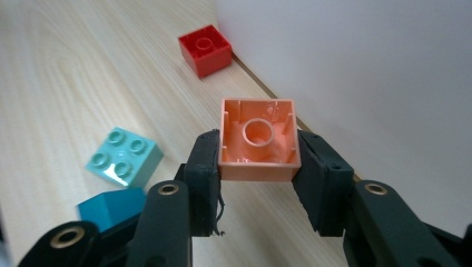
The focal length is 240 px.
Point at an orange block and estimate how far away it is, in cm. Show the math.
Pixel: (259, 148)
Endpoints: (259, 99), (259, 180)
Apparent size = 180 - 99 = 81 px
Actual size ≈ 3.2 cm
Distance = focal length · actual size / apparent size = 240 · 3.2 / 81 = 9.5 cm
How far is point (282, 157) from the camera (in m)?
0.097
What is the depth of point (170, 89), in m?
0.196
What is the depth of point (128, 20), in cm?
24.2
